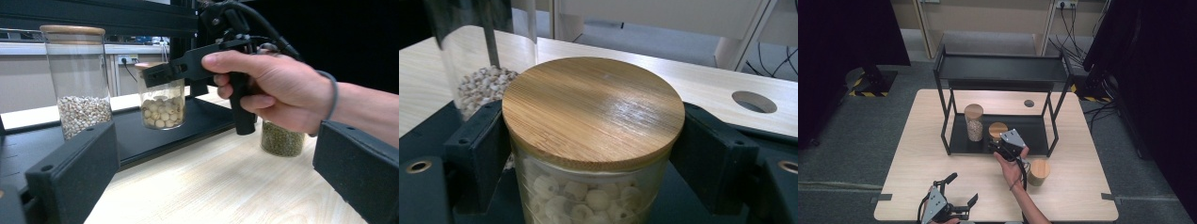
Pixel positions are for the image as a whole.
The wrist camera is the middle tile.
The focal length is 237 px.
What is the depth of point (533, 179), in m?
0.079
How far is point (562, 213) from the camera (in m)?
0.080
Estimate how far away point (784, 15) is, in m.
1.316
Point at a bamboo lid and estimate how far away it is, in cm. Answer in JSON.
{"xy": [593, 111], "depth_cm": 8.2}
